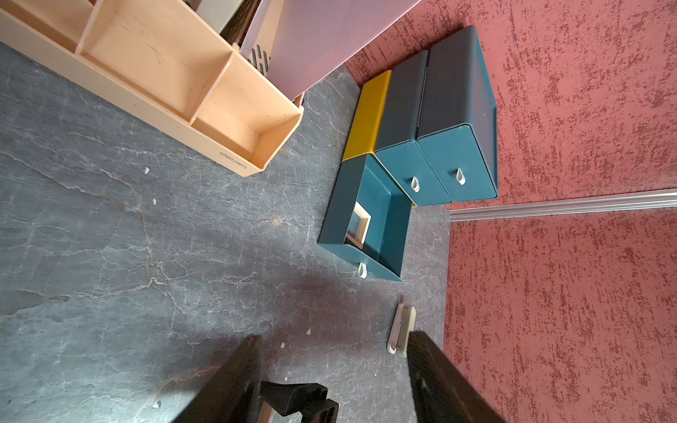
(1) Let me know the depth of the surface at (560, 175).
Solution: 66.8 cm
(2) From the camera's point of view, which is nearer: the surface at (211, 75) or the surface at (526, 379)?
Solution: The surface at (211, 75)
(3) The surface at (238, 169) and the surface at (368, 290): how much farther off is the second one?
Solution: 20.8 cm
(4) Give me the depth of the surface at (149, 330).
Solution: 22.7 cm
